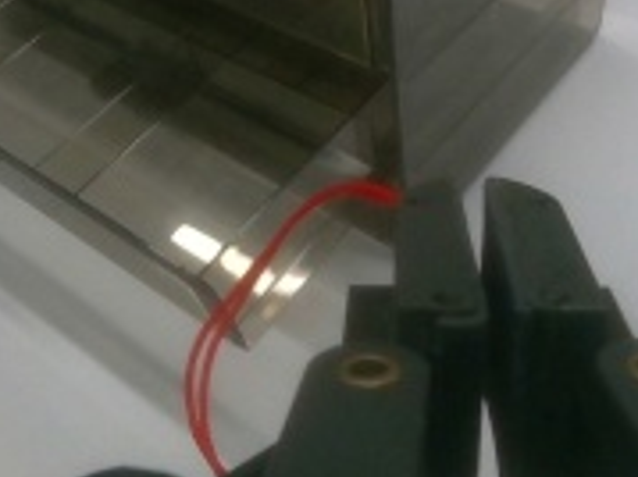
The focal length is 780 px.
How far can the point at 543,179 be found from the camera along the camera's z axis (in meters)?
0.261

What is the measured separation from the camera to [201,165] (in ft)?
0.939

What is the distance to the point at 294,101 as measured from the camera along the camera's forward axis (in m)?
0.230

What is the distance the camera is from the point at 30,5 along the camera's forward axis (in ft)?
0.941

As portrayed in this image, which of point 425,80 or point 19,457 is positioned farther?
point 19,457

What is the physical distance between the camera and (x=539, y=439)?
76 millimetres

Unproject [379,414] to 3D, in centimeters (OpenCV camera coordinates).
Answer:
(0.5, 1.5, 6.5)

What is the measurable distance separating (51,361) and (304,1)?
0.442 feet

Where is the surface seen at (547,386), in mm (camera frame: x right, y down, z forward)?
(22, 14, 75)

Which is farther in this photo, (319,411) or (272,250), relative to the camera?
(272,250)

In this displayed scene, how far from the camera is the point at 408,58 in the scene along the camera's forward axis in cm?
19.0

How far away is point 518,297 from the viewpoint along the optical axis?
0.247ft

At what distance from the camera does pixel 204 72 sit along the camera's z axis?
0.255m

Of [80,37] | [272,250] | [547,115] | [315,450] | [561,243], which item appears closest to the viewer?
[315,450]

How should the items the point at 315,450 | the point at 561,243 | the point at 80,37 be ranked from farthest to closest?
1. the point at 80,37
2. the point at 561,243
3. the point at 315,450

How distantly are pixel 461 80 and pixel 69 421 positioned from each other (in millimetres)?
150

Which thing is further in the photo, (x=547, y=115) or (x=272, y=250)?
(x=547, y=115)

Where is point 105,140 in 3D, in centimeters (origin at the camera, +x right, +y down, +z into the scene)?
(-7.8, -3.7, 29.4)

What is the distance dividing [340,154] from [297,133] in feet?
0.154

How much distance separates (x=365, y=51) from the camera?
0.191 metres

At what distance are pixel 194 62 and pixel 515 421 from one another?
202mm

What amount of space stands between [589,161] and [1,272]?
20.3cm

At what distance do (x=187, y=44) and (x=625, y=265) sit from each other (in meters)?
0.156
